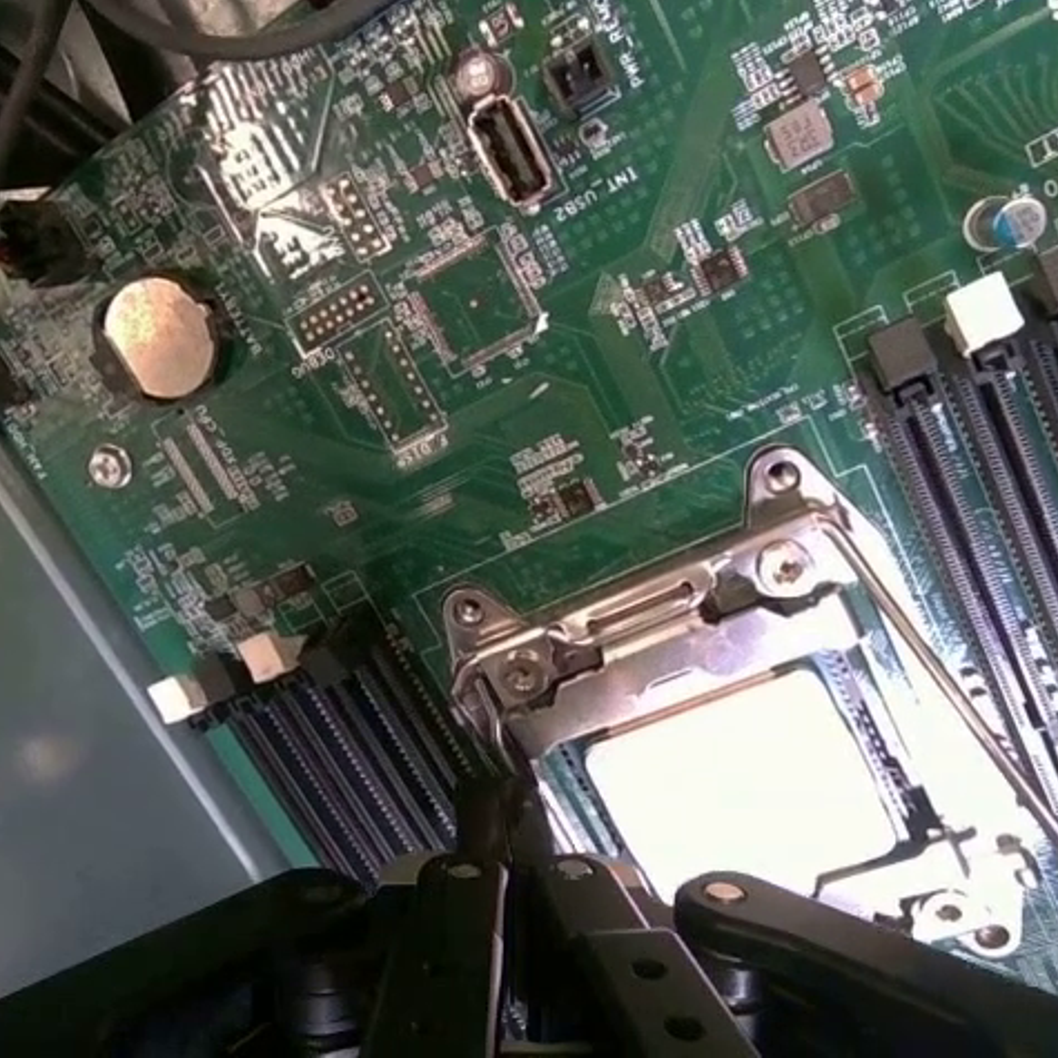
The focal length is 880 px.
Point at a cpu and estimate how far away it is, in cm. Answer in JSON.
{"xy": [747, 776], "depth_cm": 14.7}
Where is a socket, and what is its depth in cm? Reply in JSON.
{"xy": [923, 847], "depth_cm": 14.6}
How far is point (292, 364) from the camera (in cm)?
14.7
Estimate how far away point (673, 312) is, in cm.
13.2
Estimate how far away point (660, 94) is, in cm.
12.3
